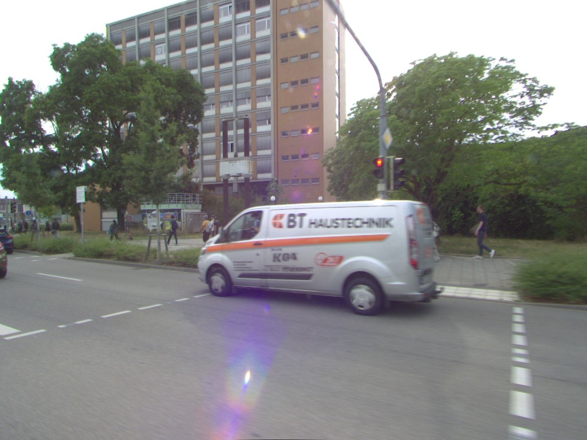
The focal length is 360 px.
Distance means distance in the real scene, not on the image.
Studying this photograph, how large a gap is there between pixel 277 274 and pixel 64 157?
34261mm

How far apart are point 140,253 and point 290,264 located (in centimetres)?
1050

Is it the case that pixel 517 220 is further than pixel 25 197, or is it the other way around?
pixel 517 220

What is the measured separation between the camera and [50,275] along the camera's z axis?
35.2 feet

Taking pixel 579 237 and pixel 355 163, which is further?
pixel 579 237

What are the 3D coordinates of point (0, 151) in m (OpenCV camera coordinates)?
(-30.51, -6.91, 36.45)

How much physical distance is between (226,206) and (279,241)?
2893cm

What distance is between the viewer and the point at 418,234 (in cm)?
595

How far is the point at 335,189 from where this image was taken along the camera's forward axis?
18227 millimetres

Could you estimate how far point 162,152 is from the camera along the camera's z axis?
542 inches

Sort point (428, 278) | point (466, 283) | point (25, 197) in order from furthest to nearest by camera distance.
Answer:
1. point (25, 197)
2. point (466, 283)
3. point (428, 278)

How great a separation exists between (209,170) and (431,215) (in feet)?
191

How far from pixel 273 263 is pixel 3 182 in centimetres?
3701

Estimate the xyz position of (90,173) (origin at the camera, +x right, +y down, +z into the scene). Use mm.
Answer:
(-19697, -4297, 34337)

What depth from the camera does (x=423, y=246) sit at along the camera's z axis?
588 cm

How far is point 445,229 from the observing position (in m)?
6.53

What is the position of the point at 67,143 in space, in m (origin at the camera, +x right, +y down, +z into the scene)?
(-21.08, -6.88, 32.90)

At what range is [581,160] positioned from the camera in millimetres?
13649

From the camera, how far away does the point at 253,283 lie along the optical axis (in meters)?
7.42

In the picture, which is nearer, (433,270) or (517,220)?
(433,270)

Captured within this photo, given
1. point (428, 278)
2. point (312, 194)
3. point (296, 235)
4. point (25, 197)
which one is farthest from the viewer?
point (312, 194)

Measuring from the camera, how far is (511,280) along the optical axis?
8.95m

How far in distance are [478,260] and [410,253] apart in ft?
27.2
